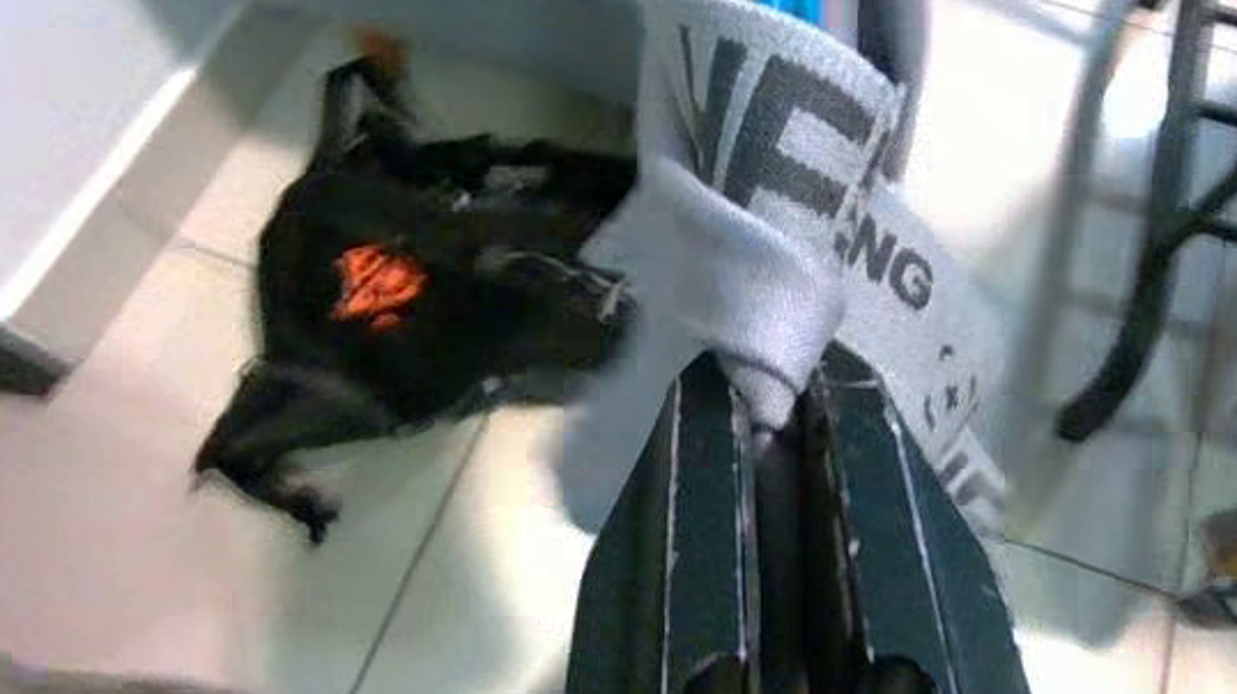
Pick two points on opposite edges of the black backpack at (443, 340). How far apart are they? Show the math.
Real size ≈ 29.3 cm
Endpoints: (258, 268), (567, 388)
Size in pixels = √((567 − 258)² + (388 − 268)²) = 331 px
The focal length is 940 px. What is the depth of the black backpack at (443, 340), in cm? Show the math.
Distance from the camera = focal length × real size / size in pixels = 940 × 29.3 / 331 = 83.2 cm
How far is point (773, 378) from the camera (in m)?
0.086
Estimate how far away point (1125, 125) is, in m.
0.977
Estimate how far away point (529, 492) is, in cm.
82.2
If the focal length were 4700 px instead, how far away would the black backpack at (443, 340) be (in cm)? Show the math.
Distance from the camera = focal length × real size / size in pixels = 4700 × 29.3 / 331 = 416.0 cm
